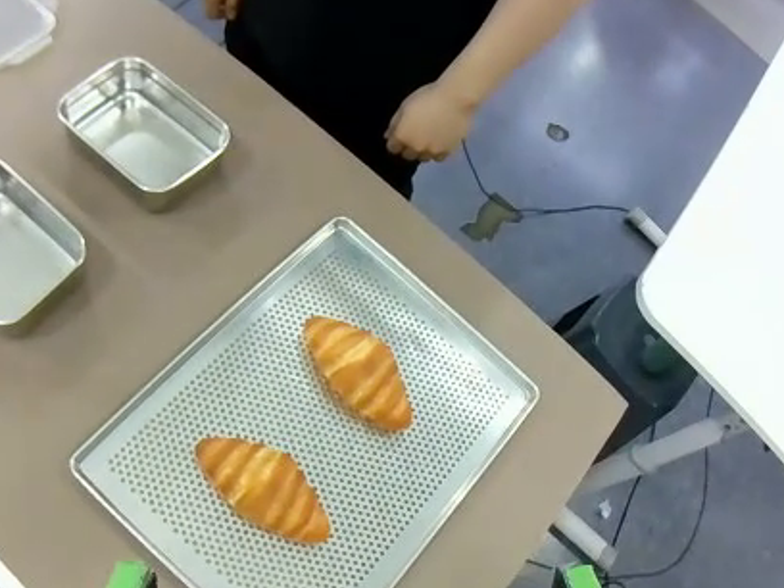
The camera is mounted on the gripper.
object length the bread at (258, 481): 12.5 centimetres
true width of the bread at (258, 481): 6.9 centimetres
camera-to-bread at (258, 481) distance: 61.4 centimetres
